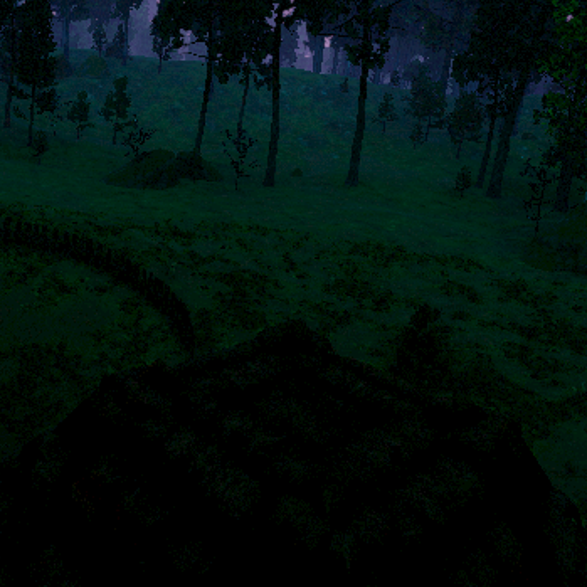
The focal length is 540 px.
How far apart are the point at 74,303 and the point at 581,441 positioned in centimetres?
1893

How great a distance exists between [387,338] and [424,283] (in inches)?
380

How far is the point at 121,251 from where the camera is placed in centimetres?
2658

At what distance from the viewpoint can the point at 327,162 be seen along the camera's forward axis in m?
70.5

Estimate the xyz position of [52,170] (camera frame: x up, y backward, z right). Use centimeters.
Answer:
(1225, -5080, -2431)

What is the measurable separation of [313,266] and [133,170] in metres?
23.8

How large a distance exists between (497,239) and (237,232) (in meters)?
22.0

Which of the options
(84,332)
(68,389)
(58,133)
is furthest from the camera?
(58,133)

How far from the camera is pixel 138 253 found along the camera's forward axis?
2690 centimetres

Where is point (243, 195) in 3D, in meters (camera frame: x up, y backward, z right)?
(9.05, -49.14, -4.70)

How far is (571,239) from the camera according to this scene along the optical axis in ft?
128

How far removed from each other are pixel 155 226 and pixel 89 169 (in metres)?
23.3

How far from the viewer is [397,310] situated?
92.4 ft

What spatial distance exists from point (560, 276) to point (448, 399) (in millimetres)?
34555

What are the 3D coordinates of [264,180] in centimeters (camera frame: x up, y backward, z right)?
(1194, -5616, -305)

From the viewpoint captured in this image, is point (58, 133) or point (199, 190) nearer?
point (199, 190)

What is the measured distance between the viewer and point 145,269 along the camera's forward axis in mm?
23218

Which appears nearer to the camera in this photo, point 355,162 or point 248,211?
point 248,211

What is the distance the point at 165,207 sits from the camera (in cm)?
4144

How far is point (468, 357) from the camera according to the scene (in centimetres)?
2368

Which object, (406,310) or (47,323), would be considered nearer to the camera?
(47,323)

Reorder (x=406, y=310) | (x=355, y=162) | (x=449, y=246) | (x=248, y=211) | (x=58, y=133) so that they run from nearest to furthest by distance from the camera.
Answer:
(x=406, y=310)
(x=449, y=246)
(x=248, y=211)
(x=355, y=162)
(x=58, y=133)

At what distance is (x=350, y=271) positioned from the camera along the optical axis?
32995mm
